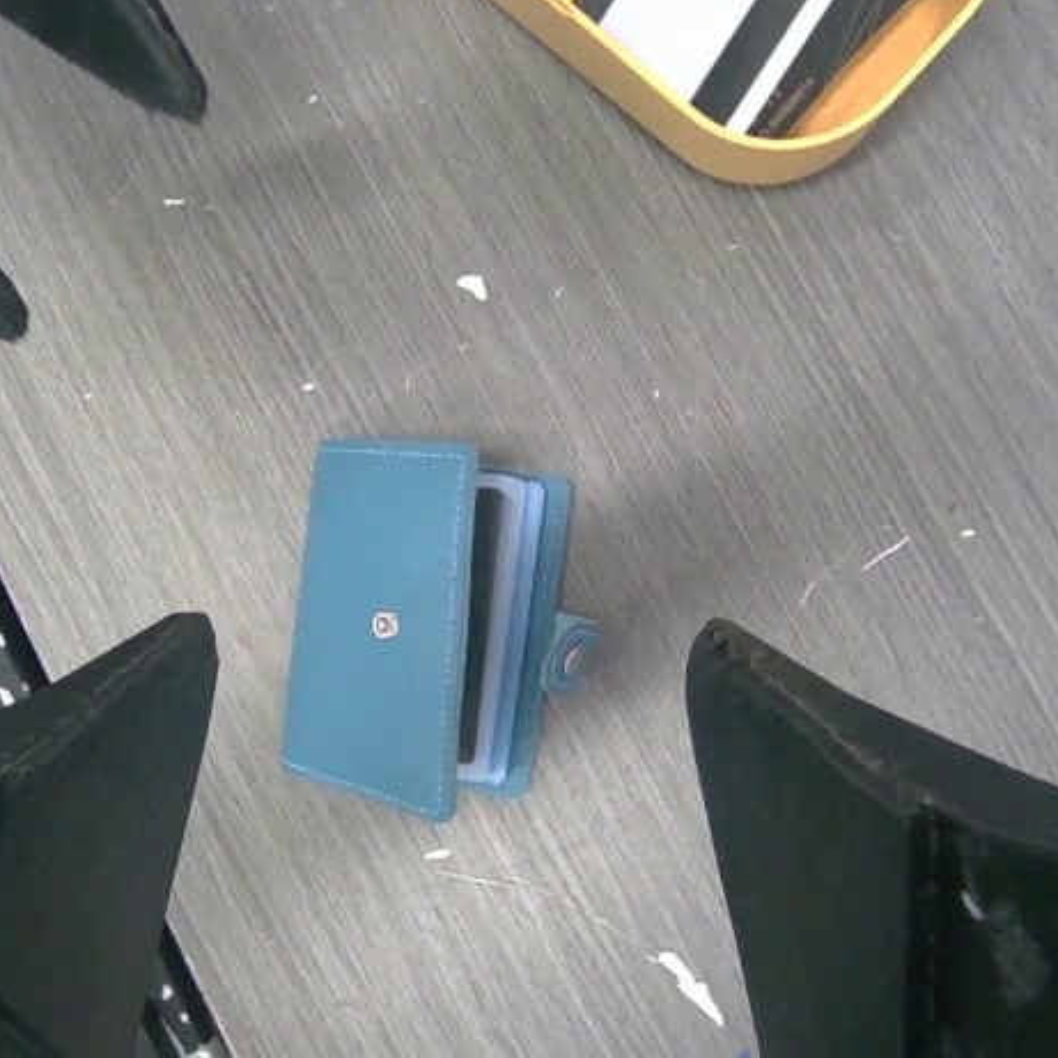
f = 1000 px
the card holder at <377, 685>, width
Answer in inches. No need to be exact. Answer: 4
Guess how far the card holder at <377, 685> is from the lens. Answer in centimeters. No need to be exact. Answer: 28
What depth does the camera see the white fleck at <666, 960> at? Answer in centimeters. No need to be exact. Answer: 31
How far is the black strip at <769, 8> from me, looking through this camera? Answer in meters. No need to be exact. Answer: 0.29
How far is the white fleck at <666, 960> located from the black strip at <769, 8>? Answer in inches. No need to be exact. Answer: 11
